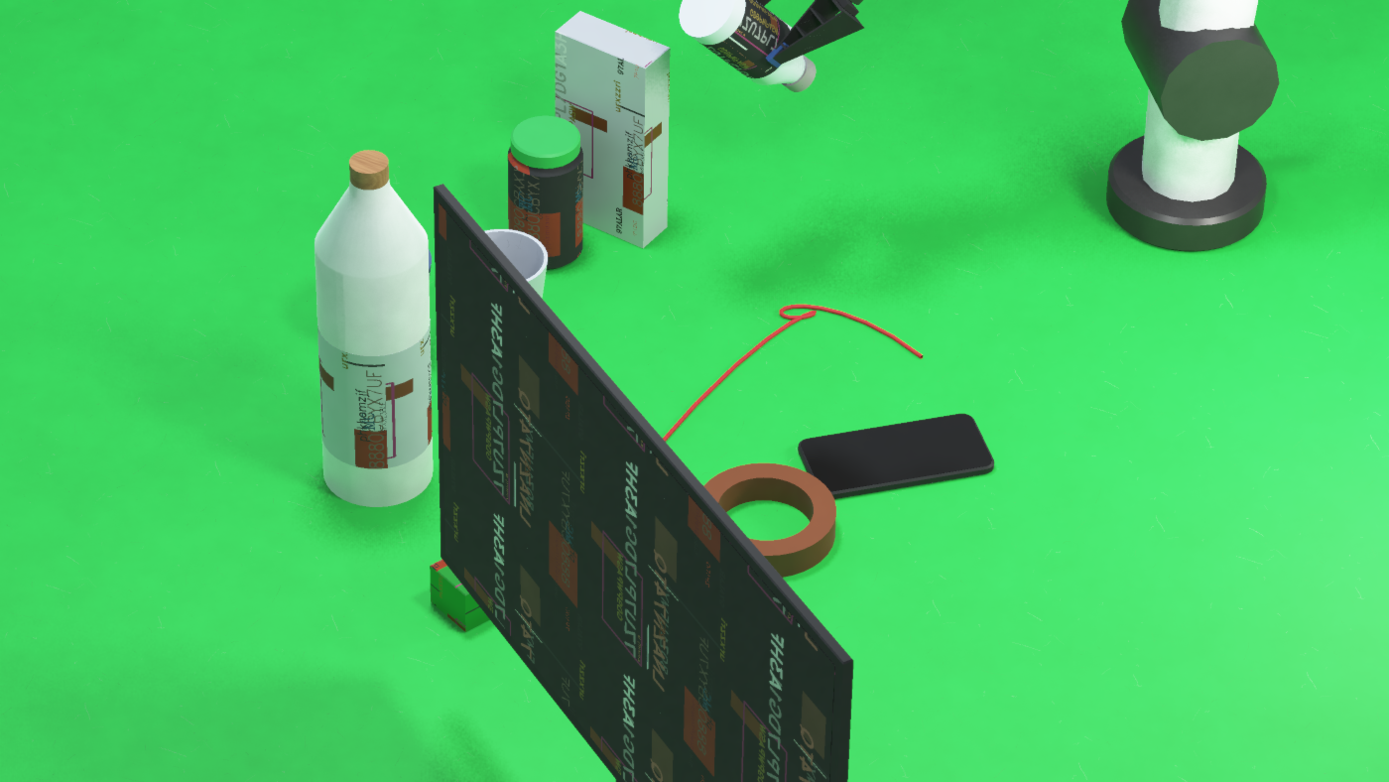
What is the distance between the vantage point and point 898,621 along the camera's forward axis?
13.005 feet

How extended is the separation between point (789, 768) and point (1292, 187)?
1224mm

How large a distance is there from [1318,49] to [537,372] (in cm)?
126.4

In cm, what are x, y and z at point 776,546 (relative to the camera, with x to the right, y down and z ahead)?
(6.4, 12.2, 399.4)

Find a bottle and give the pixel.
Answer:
(374, 341)

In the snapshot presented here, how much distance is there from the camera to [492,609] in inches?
147.83

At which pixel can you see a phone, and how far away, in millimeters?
(897, 456), 4105 millimeters

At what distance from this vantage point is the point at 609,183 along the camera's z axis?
4.30m

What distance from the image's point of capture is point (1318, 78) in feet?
14.85

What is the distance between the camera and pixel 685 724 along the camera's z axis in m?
3.49

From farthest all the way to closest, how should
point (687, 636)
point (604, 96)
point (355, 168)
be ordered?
point (604, 96)
point (355, 168)
point (687, 636)

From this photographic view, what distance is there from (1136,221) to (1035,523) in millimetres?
384

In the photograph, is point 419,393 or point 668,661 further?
point 419,393

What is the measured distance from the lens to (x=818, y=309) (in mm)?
4259

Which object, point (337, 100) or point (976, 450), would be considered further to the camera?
point (337, 100)

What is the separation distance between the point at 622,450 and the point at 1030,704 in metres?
0.59

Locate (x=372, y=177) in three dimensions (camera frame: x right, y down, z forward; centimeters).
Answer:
(-24.6, -16.3, 388.5)

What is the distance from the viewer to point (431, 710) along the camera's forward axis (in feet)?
12.72

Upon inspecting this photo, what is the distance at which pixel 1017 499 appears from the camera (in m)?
4.08
